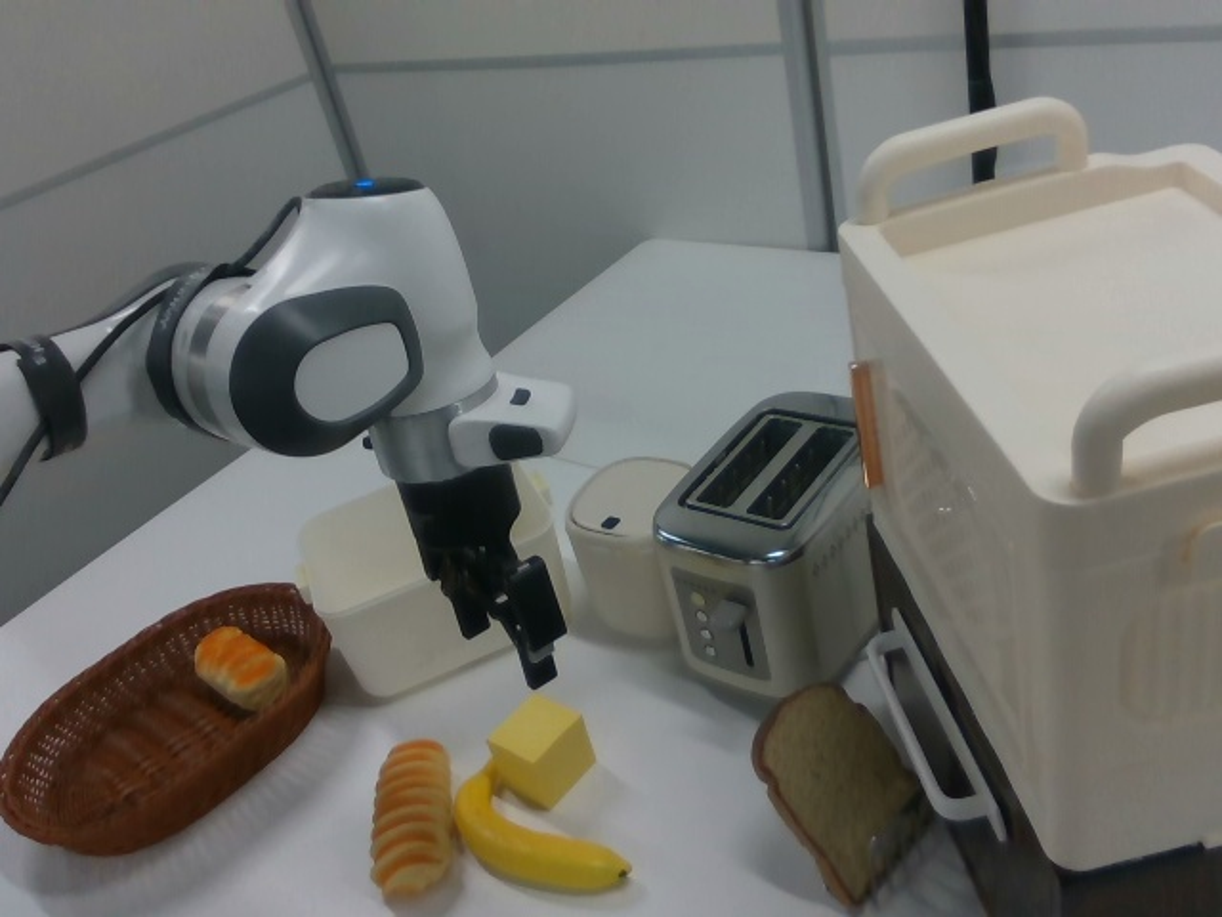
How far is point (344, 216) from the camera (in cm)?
64.4
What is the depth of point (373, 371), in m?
0.64
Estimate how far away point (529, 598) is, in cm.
74.6
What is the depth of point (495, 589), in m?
0.77
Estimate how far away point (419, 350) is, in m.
0.68
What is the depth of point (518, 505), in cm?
77.2
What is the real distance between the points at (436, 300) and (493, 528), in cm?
15.8
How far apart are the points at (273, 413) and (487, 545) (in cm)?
18.7
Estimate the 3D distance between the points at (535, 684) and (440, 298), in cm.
27.7
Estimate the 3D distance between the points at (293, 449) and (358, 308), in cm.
8.5
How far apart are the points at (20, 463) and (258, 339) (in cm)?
15.2
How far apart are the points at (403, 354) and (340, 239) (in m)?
0.07
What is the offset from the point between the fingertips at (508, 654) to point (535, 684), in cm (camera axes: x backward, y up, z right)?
4.3, -1.4, 2.2
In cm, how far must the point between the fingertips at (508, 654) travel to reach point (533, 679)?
5.1
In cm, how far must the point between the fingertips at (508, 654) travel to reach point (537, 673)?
5.7
